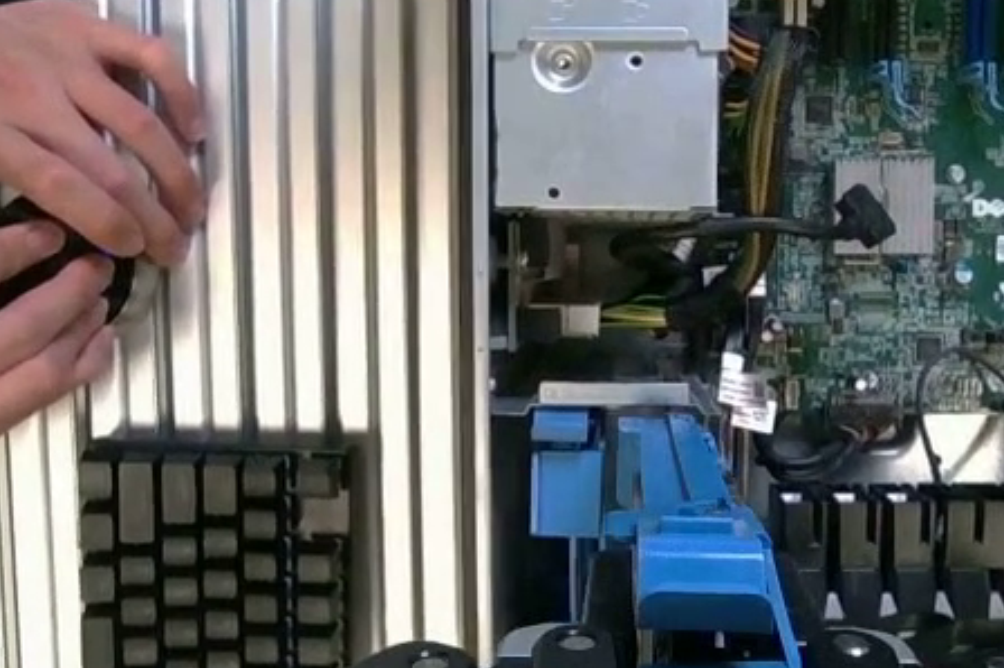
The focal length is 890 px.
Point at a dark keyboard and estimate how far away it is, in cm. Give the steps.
Position in the image: (211, 595)
Edge pixels: (84, 616), (346, 612)
Span in pixels = √((346 − 84)² + (616 − 612)²) = 262 px
Actual span ≈ 12.0 cm
Distance from the camera = focal length × actual span ÷ span in pixels = 890 × 12.0 ÷ 262 = 40.8 cm
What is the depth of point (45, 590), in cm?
43.4
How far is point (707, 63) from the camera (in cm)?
24.6
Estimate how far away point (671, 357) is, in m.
0.349
